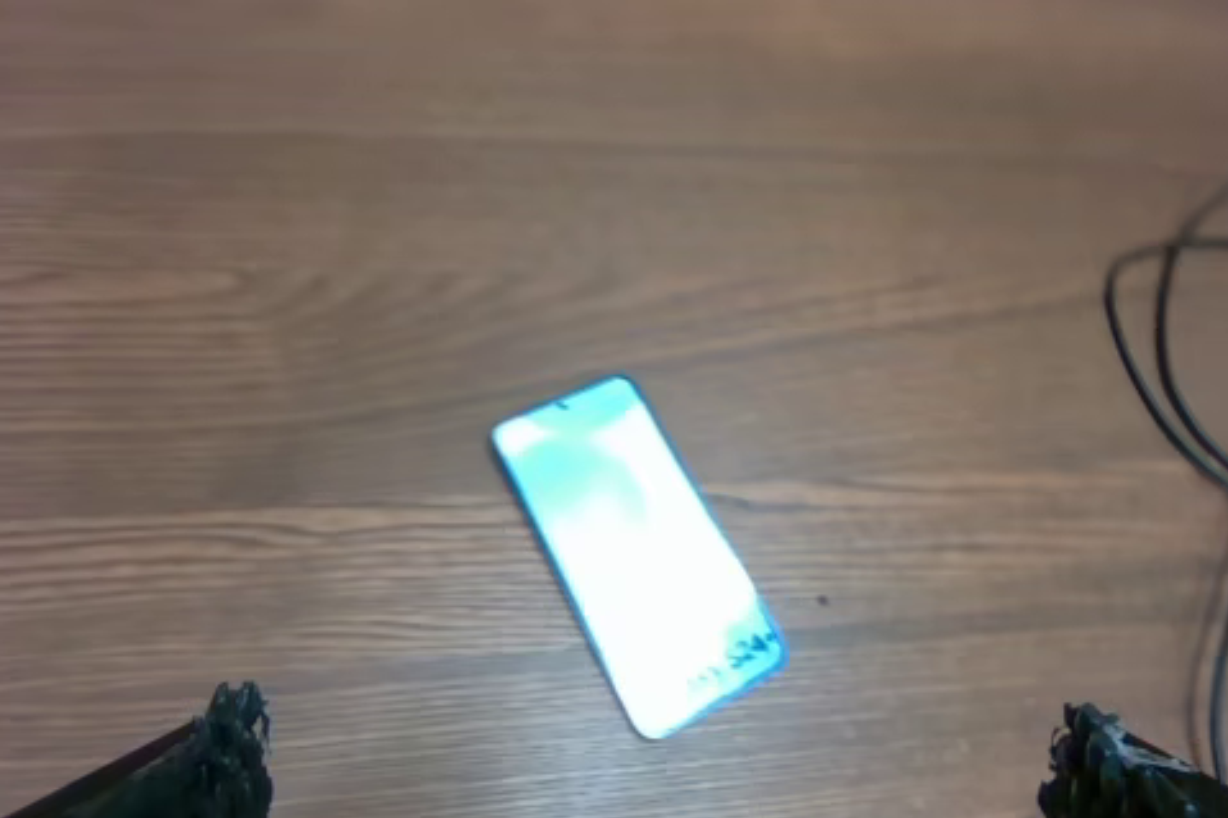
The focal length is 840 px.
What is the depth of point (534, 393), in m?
0.41
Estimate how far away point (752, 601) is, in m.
0.38
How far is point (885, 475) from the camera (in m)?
0.42
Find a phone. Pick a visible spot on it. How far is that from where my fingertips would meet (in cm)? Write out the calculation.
Where the fingertips would meet: at (660, 757), depth ~ 9.5 cm
Phone: at (675, 619), depth ~ 36.7 cm
Forward = object depth - fingertip depth = 36.7 - 9.5 = 27.2 cm
Right of the fingertips ~ 0.4 cm
Down from the fingertips ~ 3.5 cm
Straight-line distance = sqrt(forward**2 + right**2 + down**2) = sqrt(27.2**2 + 0.4**2 + 3.5**2) = 27.4 cm
